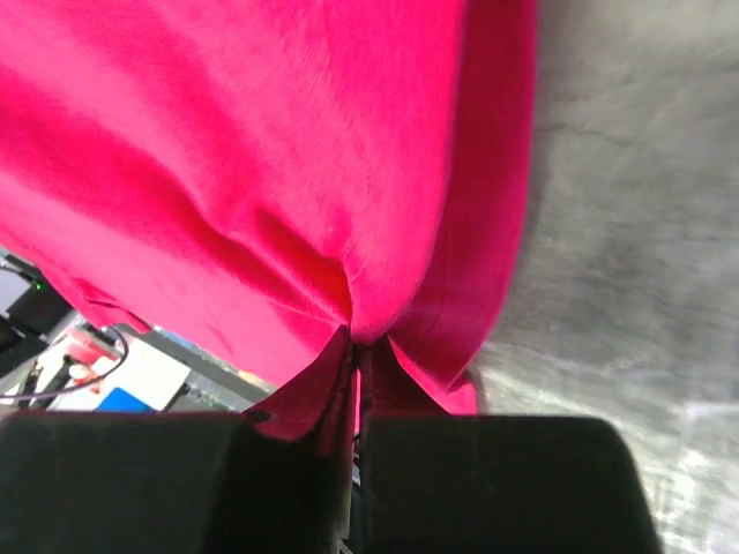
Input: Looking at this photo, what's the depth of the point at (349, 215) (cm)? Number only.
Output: 10.5
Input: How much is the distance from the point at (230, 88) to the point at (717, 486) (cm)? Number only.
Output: 17.1
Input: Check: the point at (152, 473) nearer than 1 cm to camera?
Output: no
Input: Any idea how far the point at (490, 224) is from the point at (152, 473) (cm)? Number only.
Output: 7.0
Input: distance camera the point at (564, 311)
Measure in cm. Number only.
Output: 10.1
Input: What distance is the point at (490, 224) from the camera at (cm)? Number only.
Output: 8.6
